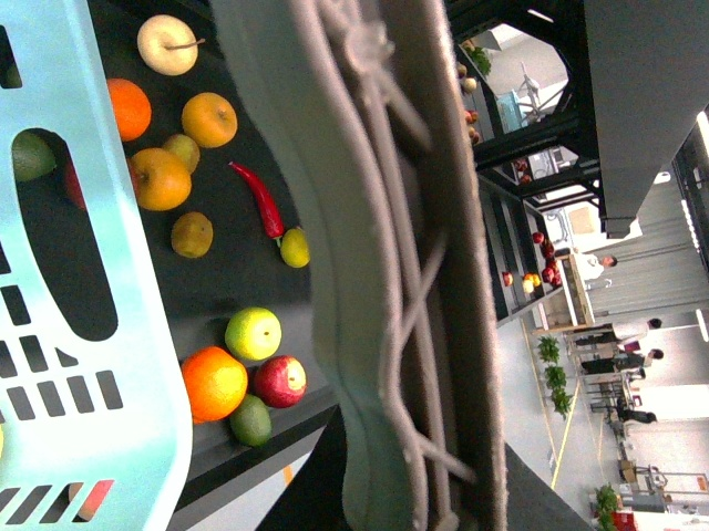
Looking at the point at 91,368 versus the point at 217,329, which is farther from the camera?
the point at 217,329

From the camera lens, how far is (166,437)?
0.732 feet

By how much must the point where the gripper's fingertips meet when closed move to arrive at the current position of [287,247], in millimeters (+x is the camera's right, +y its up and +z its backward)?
(-123, 61, -663)

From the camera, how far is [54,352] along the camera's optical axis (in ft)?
0.725

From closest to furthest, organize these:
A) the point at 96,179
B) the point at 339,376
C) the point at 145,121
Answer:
the point at 339,376, the point at 96,179, the point at 145,121

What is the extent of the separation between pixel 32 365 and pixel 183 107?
0.528 m

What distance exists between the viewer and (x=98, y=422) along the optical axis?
0.228 metres

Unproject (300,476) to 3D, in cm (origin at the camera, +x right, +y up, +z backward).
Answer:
(-0.8, -3.1, -6.6)

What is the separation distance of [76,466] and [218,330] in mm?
411

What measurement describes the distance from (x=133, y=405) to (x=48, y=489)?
0.184ft

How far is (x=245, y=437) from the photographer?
0.588 m

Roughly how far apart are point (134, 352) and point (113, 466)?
59mm

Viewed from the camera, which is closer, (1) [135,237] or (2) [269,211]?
(1) [135,237]

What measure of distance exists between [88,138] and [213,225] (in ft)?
1.570

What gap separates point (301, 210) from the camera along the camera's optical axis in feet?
0.229

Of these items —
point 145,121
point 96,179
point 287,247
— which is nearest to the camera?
point 96,179

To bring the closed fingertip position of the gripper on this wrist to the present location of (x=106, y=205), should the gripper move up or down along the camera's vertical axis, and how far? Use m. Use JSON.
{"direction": "up", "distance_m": 0.050}

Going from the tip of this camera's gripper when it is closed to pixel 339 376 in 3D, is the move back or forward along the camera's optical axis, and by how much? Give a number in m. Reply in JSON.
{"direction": "back", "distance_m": 0.033}

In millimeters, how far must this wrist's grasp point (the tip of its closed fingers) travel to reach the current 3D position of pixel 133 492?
174

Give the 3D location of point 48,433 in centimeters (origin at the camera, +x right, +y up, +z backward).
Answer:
(-16.3, -8.7, -23.3)

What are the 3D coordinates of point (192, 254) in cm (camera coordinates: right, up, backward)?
(-21.7, 2.0, -59.2)

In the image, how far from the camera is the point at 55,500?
20.9 centimetres

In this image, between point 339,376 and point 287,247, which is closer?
point 339,376

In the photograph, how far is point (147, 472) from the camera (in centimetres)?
21.4

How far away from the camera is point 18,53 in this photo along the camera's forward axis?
0.182 meters

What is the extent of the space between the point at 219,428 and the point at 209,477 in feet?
0.206

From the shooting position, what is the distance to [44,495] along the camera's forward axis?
0.694 ft
